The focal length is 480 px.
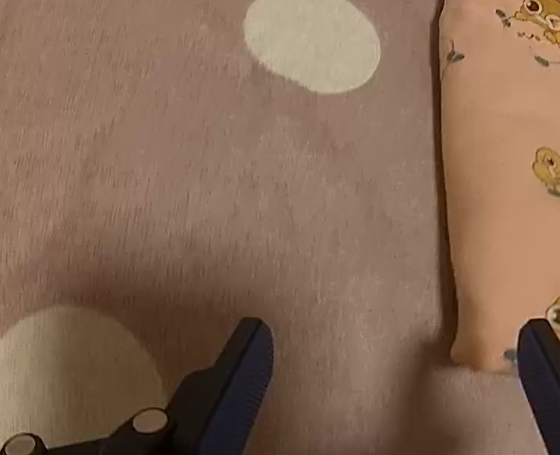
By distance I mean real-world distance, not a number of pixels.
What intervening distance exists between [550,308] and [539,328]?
2.44 inches

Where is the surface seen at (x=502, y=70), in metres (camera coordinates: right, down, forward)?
(0.101, -0.074, 0.197)

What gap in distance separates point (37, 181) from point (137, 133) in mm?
41

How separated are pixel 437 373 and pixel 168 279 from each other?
0.095 m

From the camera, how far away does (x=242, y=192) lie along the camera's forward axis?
167 millimetres

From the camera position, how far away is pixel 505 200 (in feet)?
0.549

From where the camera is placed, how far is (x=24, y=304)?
5.39 inches

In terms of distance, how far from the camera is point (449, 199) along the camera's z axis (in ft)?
0.585

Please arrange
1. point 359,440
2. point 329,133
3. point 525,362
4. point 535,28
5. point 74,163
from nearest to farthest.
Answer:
point 525,362 → point 359,440 → point 74,163 → point 329,133 → point 535,28

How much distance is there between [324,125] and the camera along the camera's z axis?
184 millimetres

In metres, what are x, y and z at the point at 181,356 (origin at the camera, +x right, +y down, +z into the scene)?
(-0.031, 0.039, 0.141)

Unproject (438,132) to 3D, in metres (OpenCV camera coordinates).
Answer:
(0.068, -0.041, 0.196)

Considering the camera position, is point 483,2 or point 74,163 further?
point 483,2

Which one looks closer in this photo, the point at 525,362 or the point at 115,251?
the point at 525,362

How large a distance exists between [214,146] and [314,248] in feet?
0.171

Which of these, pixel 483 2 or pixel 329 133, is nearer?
pixel 329 133

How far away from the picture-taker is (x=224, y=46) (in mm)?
194

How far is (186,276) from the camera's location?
0.498 ft

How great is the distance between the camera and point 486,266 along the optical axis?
6.14 inches

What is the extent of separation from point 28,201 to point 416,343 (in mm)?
143

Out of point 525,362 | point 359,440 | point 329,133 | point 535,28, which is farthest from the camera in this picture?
point 535,28

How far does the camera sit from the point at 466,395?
5.94 inches

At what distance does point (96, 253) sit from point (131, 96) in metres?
0.063
